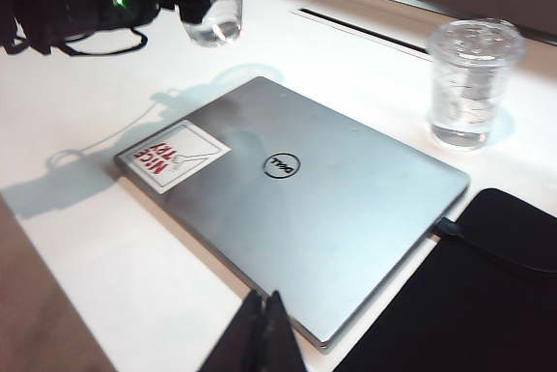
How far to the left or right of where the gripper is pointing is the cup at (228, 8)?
8.7 cm left
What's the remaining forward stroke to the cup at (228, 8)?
approximately 42.1 cm
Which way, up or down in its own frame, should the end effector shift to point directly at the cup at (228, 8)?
down
